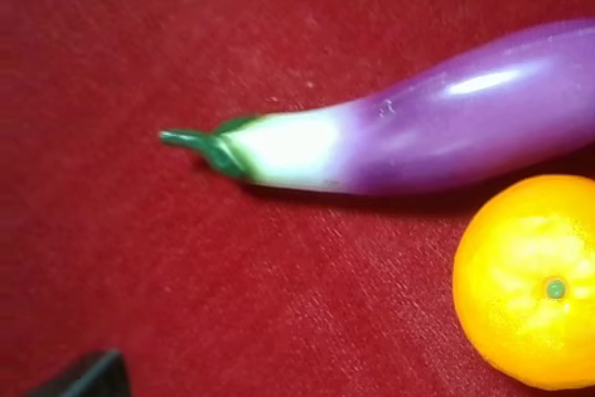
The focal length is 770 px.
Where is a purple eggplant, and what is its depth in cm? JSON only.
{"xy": [542, 91], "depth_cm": 27.1}
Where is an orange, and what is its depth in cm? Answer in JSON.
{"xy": [559, 270], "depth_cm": 24.4}
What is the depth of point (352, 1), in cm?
33.4
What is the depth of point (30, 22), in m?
0.359
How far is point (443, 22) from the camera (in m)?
0.327
